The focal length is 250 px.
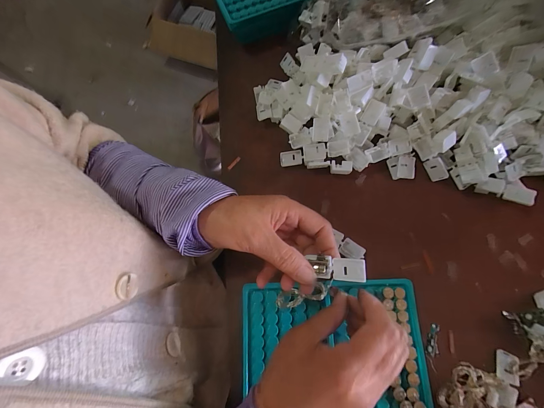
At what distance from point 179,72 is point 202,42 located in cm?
18.9

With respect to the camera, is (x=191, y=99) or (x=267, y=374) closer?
(x=267, y=374)

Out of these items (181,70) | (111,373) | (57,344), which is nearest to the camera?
(57,344)

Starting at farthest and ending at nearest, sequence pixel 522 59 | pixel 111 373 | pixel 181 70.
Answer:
1. pixel 181 70
2. pixel 522 59
3. pixel 111 373

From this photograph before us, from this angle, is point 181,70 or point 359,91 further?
point 181,70

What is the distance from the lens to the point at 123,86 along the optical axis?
1.49 metres

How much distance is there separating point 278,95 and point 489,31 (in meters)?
0.26

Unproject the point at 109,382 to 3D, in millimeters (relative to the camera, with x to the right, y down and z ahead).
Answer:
(-126, 138, 196)

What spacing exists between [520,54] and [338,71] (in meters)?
0.21

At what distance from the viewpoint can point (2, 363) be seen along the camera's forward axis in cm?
15.3

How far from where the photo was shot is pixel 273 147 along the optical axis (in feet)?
1.11

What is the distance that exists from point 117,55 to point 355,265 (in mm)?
1856

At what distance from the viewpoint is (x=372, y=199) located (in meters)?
0.32

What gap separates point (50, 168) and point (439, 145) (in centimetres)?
38.1

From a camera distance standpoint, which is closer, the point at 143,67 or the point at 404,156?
the point at 404,156

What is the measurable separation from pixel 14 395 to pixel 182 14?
173.8 centimetres

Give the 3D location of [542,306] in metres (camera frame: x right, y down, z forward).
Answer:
(0.283, 0.107, 0.266)

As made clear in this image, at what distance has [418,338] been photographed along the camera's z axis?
0.27 meters

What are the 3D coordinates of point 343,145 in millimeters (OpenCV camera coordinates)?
(89, -72, 316)

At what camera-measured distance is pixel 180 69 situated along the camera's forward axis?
130.2 centimetres

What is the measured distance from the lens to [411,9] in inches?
11.88

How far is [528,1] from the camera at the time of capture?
28.9cm

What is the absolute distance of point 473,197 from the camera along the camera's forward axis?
1.036ft
